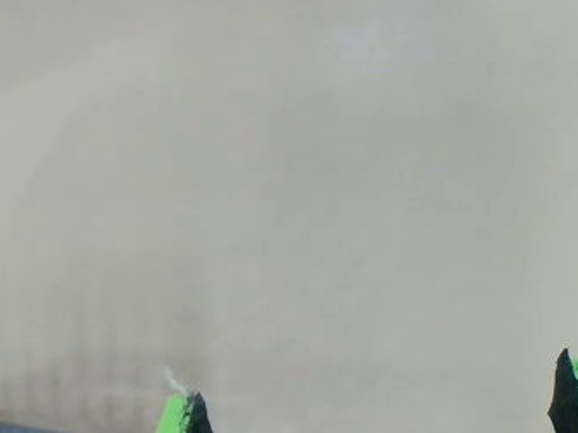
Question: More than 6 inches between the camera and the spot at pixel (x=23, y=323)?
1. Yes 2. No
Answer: 1. Yes

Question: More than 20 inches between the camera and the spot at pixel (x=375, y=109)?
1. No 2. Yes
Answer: 1. No

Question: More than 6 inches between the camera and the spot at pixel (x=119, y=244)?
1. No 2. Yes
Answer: 2. Yes

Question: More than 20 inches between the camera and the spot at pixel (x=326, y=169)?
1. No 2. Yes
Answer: 1. No

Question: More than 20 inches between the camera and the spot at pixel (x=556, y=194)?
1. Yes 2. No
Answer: 2. No

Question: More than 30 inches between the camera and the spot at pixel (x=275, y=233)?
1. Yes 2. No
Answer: 2. No

